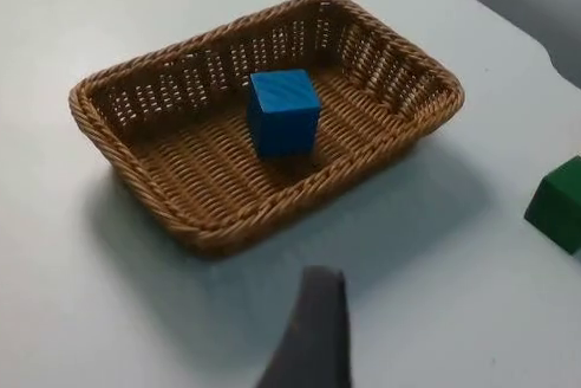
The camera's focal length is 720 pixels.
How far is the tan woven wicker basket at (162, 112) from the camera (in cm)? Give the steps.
Actual span ≈ 18.2 cm
Edges: (225, 26), (324, 204)
Span in the image = √((324 − 225)² + (204 − 26)²) = 204 px
Distance = focal length × actual span ÷ span in the image = 720 × 18.2 ÷ 204 = 64.2 cm
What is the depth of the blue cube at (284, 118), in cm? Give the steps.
Actual span ≈ 7.1 cm
Edges: (281, 72), (288, 155)
Span in the image = √((288 − 281)² + (155 − 72)²) = 83 px
Distance = focal length × actual span ÷ span in the image = 720 × 7.1 ÷ 83 = 61.6 cm
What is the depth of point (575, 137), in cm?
69.5
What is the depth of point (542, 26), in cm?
86.0
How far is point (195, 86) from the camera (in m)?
0.638
